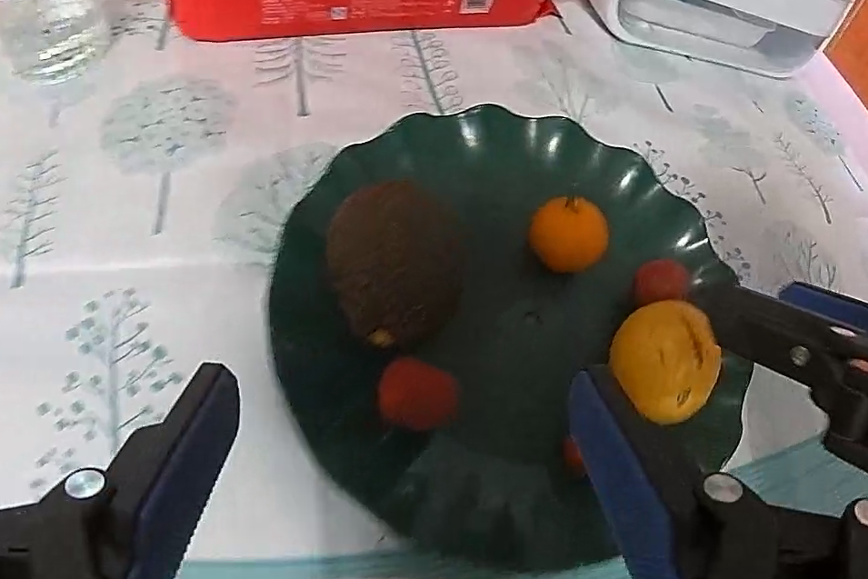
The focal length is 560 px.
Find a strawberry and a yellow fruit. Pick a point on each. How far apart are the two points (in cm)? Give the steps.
Strawberry: pixel (417, 394), depth ≈ 21.2 cm
Yellow fruit: pixel (665, 362), depth ≈ 21.0 cm
Gap in the image plane ≈ 10.5 cm
Depth gap = 21.2 - 21.0 = 0.2 cm
Total distance = √(gap in the image plane² + depth gap²) = √(10.5² + 0.2²) = 10.5 cm
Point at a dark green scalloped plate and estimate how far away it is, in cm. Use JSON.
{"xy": [493, 160], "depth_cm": 30.8}
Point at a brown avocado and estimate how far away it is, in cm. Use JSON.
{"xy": [394, 262], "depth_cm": 22.0}
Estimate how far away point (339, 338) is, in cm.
23.7
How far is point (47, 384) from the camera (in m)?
0.220
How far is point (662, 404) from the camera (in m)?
0.217
